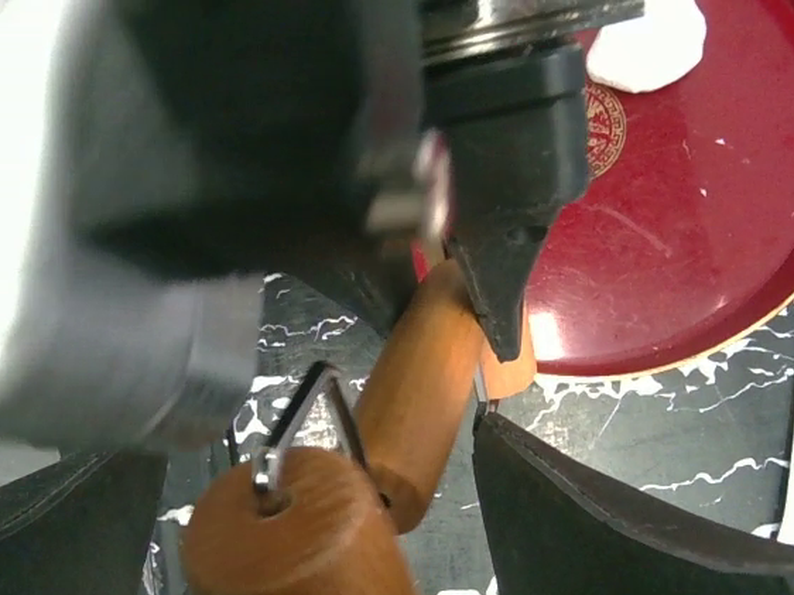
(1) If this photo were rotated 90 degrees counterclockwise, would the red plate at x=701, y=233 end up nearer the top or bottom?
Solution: Top.
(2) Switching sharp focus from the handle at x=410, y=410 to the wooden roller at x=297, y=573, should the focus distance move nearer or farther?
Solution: Nearer.
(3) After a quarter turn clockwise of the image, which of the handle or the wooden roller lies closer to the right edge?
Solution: The handle.
